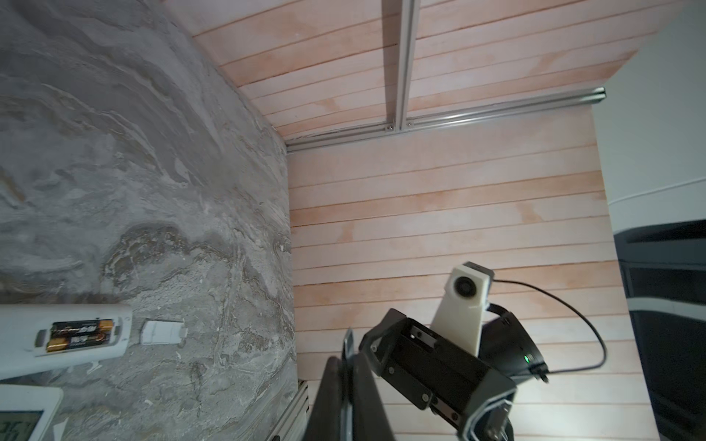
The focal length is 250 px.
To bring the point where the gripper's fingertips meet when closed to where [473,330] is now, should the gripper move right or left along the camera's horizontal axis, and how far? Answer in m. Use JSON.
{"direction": "right", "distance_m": 0.126}

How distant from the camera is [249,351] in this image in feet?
1.641

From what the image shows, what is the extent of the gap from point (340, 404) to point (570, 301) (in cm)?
90.4

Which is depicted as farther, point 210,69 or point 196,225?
point 210,69

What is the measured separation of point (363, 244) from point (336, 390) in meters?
0.735

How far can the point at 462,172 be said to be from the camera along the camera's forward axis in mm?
775

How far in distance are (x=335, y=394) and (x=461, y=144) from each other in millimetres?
851

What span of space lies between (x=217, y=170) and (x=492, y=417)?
49.8 centimetres

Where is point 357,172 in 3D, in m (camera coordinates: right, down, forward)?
(0.042, -0.170, 0.829)

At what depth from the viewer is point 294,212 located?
2.778 ft

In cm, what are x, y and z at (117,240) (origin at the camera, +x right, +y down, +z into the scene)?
(-25.3, 1.3, 27.5)

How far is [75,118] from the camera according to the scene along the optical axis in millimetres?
247

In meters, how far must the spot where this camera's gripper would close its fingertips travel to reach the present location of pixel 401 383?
0.198

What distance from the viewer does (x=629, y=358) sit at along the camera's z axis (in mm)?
659

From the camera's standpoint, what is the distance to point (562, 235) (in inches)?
28.15

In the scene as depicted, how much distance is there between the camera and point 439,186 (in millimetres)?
783

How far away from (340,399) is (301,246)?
774 mm

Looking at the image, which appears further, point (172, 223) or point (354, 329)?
point (354, 329)

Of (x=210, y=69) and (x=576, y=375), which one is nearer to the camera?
(x=210, y=69)

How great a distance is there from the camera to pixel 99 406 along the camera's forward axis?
242mm

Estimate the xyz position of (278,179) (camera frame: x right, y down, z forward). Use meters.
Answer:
(-0.193, -0.129, 0.718)

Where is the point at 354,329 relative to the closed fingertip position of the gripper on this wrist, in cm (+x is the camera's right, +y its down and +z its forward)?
(3.0, 25.4, 69.5)

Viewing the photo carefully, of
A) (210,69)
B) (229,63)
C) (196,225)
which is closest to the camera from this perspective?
(196,225)

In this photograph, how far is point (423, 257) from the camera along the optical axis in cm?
77.4

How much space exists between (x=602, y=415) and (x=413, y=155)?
2.746 ft

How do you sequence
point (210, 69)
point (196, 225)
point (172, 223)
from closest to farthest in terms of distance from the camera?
point (172, 223), point (196, 225), point (210, 69)

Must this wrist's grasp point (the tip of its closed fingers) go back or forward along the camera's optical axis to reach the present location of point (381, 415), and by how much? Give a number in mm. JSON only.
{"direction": "back", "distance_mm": 29}
